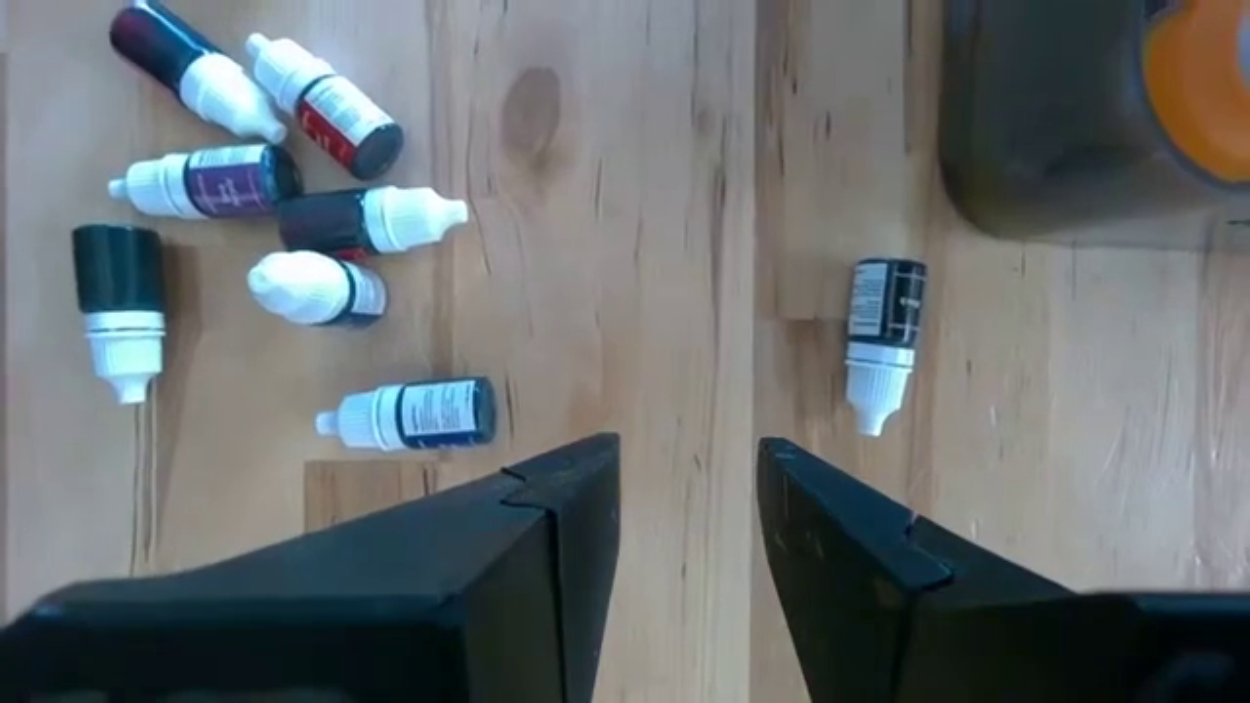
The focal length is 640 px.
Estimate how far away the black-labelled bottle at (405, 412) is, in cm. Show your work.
Physical size ≈ 1.7 cm
Edge pixels: (403, 386), (409, 448)
Apparent size = √((409 - 403)² + (448 - 386)²) = 62 px
Depth = focal length × physical size / apparent size = 640 × 1.7 / 62 = 17.5 cm
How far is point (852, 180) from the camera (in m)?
0.186
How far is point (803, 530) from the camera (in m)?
0.083
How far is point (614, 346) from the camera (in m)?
0.186
